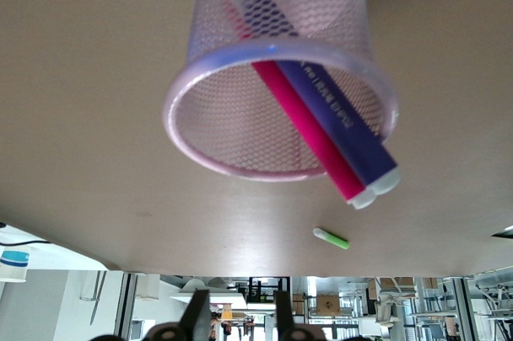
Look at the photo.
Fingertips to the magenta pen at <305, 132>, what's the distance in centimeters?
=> The magenta pen at <305, 132> is 9.3 cm away.
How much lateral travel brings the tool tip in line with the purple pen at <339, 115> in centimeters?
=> Estimate: 4.0 cm to the right.
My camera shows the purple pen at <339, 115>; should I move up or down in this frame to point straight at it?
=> I'd say up.
